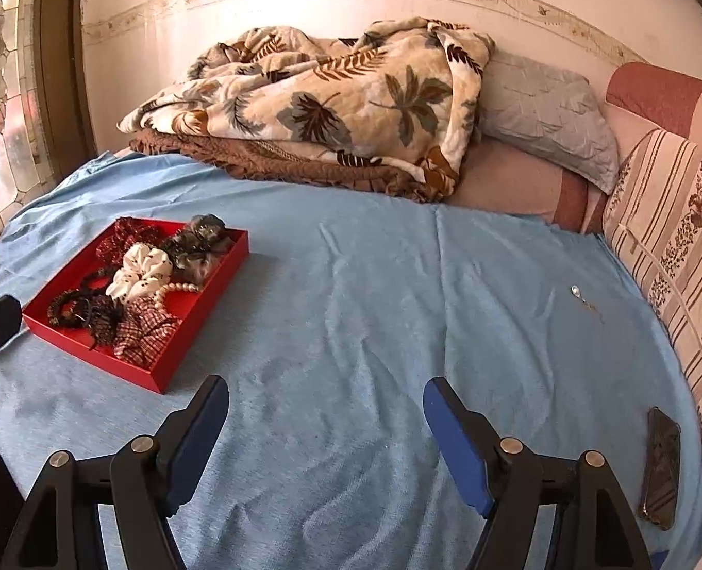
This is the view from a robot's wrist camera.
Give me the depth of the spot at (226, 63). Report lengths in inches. 27.6 inches
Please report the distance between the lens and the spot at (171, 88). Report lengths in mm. 659 millimeters
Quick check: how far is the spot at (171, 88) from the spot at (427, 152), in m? 0.714 meters
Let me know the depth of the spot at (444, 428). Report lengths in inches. 3.7 inches
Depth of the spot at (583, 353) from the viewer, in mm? 328 millimeters
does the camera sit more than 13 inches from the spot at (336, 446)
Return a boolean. false
